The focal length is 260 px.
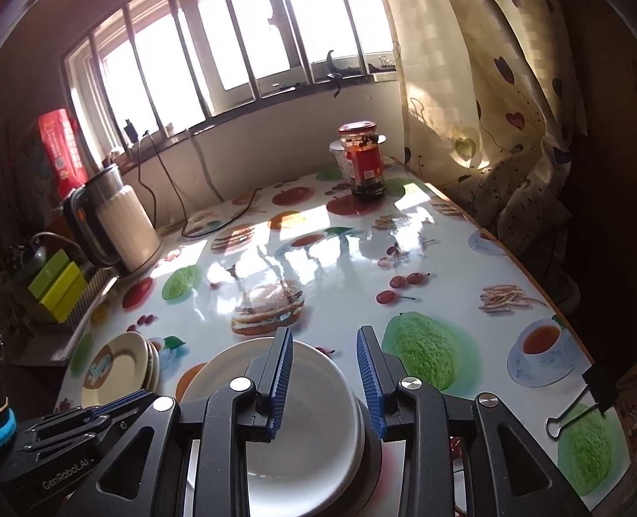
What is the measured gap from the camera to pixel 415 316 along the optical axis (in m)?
0.241

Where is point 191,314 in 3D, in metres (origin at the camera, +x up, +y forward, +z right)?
(-0.077, 0.325, -0.178)

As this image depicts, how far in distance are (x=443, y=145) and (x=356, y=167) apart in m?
0.233

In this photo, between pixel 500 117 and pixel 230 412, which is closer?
pixel 230 412

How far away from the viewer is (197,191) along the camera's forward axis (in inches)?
26.04

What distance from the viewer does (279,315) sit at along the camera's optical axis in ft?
0.945

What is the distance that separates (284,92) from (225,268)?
457 mm

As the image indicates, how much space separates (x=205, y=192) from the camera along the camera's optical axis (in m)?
0.666

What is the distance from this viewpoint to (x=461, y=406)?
64mm

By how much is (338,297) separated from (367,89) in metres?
0.551

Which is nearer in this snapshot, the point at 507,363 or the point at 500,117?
the point at 507,363

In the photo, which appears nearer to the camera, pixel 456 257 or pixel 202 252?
pixel 456 257

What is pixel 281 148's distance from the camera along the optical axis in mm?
621

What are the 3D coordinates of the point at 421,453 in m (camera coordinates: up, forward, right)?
(-0.047, 0.046, 0.025)

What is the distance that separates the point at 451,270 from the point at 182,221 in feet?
2.114

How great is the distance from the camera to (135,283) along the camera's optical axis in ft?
1.447

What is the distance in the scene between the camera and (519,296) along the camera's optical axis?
8.39 inches

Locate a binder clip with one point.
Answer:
[584,397]
